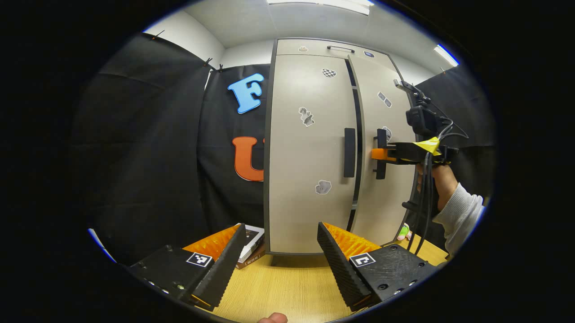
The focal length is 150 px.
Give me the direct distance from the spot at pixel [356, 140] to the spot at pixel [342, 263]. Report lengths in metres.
0.363

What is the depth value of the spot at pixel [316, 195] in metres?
0.379

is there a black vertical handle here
Yes.

